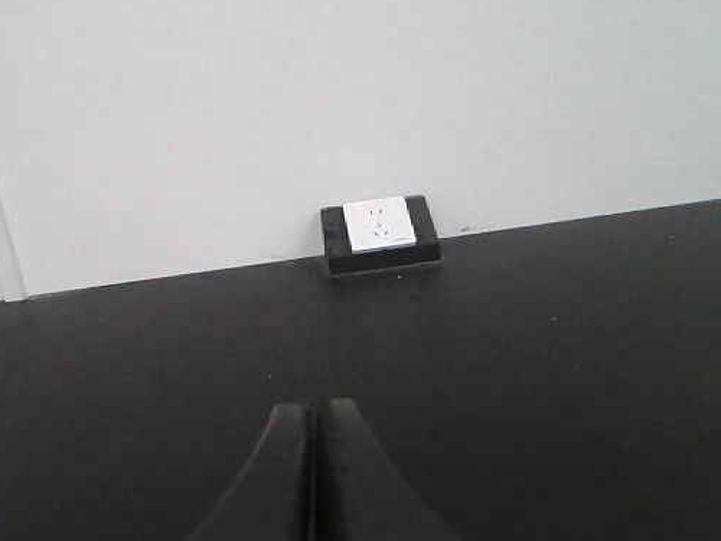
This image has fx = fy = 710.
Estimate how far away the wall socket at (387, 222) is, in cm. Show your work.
Physical size ≈ 8.4 cm
Edge pixels: (347, 229), (410, 219)
Size in pixels = √((410 - 347)² + (229 - 219)²) = 64 px
Distance = focal length · physical size / size in pixels = 710 · 8.4 / 64 = 93.2 cm
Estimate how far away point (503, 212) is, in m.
1.006
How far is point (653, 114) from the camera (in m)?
0.973
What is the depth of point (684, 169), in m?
1.005
